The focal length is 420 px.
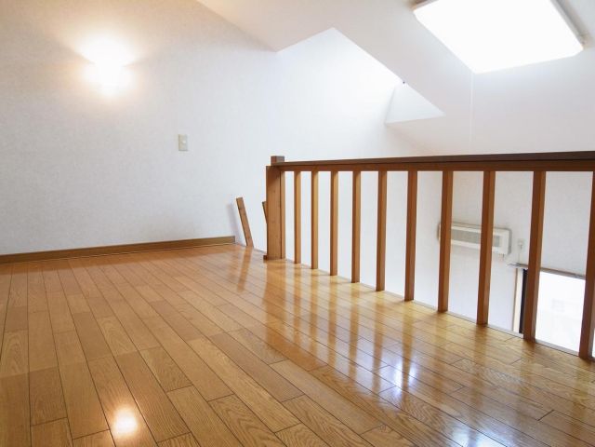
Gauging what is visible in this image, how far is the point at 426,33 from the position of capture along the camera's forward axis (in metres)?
3.24

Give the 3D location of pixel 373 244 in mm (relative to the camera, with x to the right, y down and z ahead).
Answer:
(909, 251, 5098)

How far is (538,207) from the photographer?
1620 mm

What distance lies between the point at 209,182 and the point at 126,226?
0.82 m

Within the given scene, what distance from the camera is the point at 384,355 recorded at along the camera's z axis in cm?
156

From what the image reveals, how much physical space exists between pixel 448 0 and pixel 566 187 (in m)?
2.88

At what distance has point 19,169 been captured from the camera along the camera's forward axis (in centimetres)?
305

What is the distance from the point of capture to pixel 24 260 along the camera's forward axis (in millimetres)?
3141

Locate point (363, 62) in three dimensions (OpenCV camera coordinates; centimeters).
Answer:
(72, -177, 468)

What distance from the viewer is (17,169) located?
3045 millimetres

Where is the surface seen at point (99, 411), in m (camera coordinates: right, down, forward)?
(-0.55, 0.52, 1.19)

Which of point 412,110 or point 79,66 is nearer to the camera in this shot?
point 79,66

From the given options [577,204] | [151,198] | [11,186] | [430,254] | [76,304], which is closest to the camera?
[76,304]

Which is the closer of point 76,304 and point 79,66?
point 76,304

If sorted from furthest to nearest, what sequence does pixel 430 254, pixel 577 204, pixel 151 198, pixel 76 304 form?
pixel 430 254 > pixel 577 204 > pixel 151 198 > pixel 76 304

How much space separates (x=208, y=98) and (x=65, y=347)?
2.67m

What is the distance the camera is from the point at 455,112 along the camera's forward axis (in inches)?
167

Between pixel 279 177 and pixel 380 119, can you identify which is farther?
pixel 380 119

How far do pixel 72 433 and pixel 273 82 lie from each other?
358 centimetres

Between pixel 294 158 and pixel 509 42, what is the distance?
212 cm

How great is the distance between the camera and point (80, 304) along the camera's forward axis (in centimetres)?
217

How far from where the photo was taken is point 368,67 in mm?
4730

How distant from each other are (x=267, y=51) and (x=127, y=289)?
2.62 m
